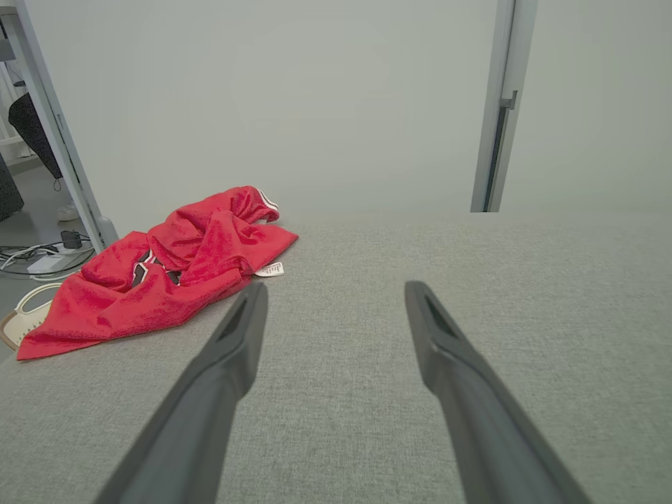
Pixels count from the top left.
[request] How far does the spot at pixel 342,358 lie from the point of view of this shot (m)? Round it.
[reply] Approx. 0.25 meters
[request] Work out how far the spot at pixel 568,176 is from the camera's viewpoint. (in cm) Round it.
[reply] Approx. 73 centimeters
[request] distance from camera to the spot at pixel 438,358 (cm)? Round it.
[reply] Approx. 8 centimeters
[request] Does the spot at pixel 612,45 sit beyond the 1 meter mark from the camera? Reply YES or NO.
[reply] NO
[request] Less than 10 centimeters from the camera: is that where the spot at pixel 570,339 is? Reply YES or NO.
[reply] NO
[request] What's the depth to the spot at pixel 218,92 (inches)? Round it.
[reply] Approx. 30 inches
